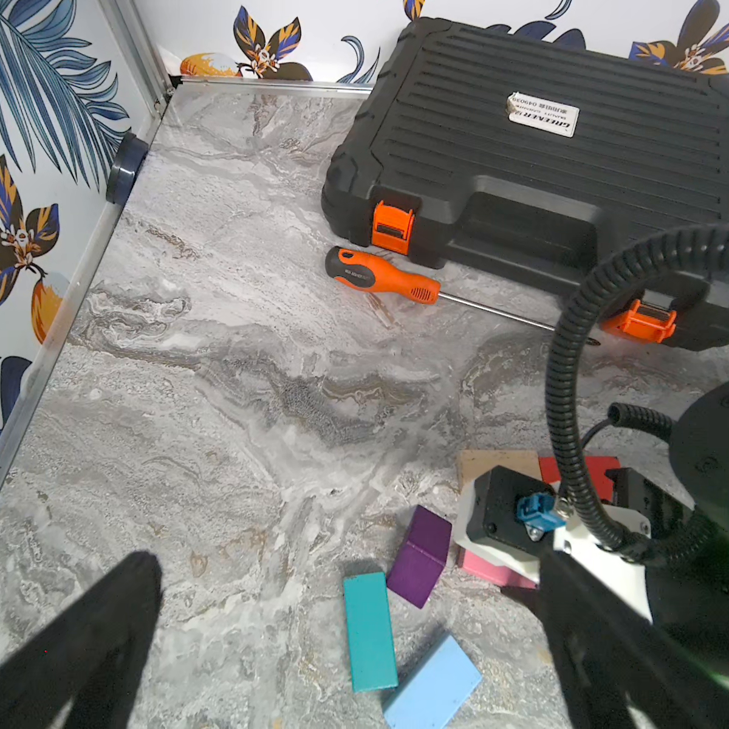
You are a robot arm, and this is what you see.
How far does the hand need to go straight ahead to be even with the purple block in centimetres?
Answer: 12.3
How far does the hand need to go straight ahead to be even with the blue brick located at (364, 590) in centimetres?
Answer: 11.6
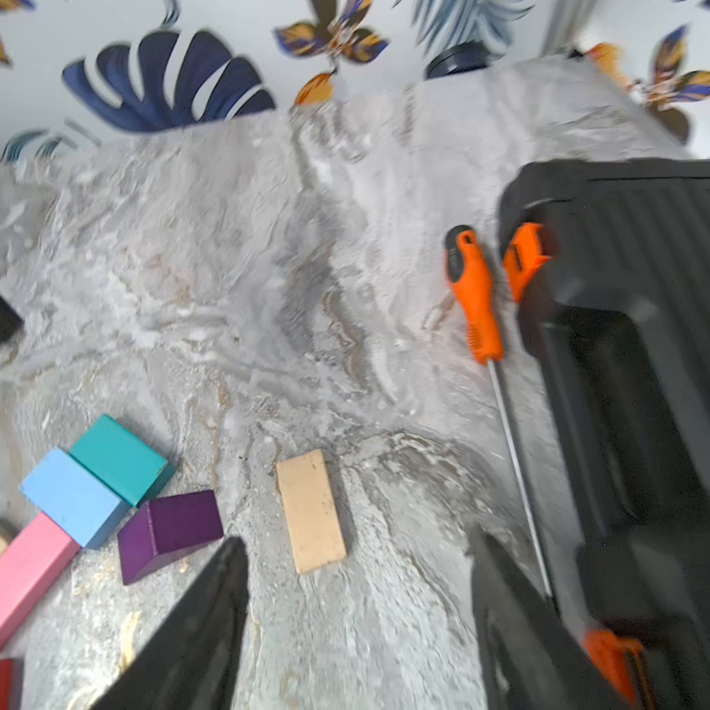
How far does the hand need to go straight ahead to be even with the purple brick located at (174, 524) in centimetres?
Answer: 10.7
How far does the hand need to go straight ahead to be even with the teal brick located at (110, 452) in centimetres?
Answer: 14.4
